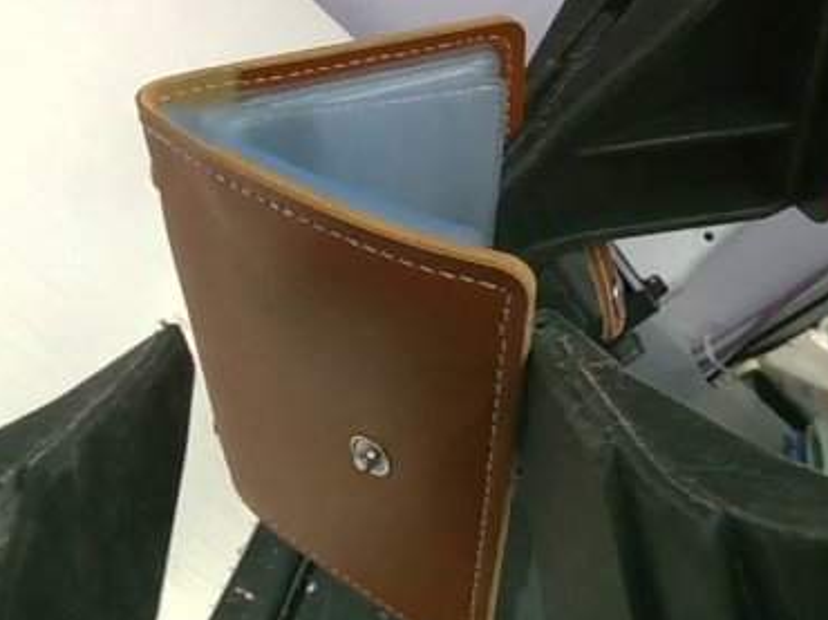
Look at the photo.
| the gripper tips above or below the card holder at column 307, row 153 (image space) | below |
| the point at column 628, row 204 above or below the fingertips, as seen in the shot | above |
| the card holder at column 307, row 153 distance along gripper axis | 3.5 centimetres |
